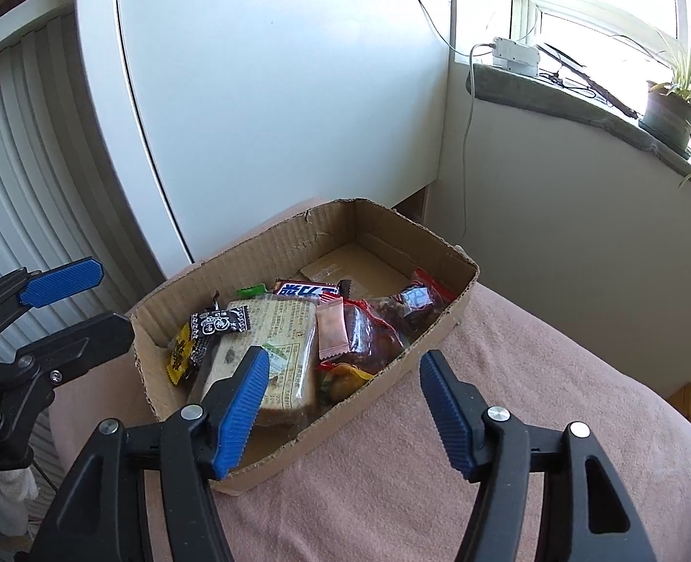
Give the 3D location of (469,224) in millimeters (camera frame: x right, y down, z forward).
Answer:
(313, -143, 709)

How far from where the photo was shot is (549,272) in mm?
599

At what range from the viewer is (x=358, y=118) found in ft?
1.404

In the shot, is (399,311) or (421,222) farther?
(421,222)

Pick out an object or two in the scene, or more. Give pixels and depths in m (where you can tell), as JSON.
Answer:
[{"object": "clear-wrapped bread block", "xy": [271, 339]}, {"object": "open cardboard box", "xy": [388, 383]}, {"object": "black-and-white candy", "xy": [219, 323], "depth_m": 0.217}, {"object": "pink cloth", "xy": [552, 367], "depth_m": 0.225}, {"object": "pink sachet", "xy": [330, 329], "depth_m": 0.214}, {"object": "red bag", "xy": [417, 300], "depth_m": 0.239}]

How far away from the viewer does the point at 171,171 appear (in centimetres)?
26.6

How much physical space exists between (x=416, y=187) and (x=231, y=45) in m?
0.532

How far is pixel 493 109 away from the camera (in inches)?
20.11

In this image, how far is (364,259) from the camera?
12.95 inches

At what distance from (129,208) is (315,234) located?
7.97 inches

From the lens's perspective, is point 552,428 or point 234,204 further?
point 234,204

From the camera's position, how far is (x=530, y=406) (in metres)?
0.204

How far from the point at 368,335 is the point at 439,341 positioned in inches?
2.91

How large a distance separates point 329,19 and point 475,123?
414 millimetres

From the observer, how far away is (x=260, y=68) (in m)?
0.271

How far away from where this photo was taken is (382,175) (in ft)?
1.813

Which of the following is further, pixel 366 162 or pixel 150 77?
pixel 366 162

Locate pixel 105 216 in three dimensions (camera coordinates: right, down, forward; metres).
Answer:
(-0.343, -0.091, 0.322)
